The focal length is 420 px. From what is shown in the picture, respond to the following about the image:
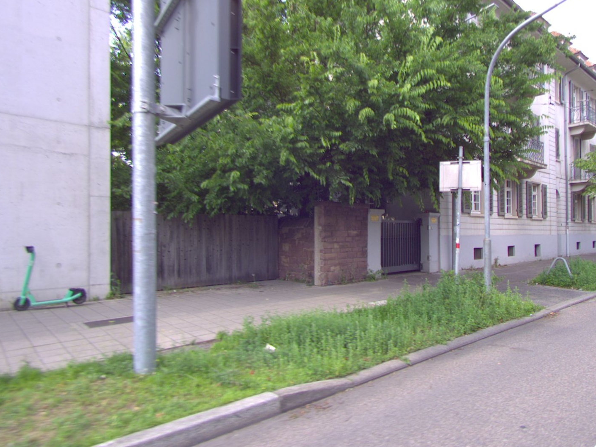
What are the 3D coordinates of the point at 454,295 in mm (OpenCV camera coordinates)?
(3008, 1328, 7840)

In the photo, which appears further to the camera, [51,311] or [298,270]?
[298,270]

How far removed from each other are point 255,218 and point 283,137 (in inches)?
159

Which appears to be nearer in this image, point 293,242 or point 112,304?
point 112,304

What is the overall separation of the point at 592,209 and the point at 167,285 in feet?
89.2

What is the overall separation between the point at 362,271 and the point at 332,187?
364 cm

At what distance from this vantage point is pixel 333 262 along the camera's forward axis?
11.2m

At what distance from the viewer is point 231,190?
10.5 m

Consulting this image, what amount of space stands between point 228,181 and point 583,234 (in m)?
24.9

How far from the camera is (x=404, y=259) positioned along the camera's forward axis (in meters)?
15.8

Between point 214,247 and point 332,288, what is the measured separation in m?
3.46

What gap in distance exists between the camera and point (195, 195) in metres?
10.6

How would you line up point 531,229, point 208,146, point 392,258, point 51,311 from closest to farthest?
point 51,311
point 208,146
point 392,258
point 531,229

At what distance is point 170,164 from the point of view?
10550 mm

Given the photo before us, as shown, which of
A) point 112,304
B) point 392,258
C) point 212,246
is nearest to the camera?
point 112,304

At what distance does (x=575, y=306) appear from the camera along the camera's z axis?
873 centimetres

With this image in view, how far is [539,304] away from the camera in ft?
27.3

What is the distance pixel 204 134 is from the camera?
10575 millimetres

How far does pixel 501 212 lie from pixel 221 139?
513 inches

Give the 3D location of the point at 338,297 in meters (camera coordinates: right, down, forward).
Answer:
(0.90, 1.59, 9.31)

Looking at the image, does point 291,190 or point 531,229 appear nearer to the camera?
point 291,190

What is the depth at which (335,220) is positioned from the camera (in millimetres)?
11341

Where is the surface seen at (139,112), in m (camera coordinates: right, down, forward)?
(-1.65, -1.12, 4.57)
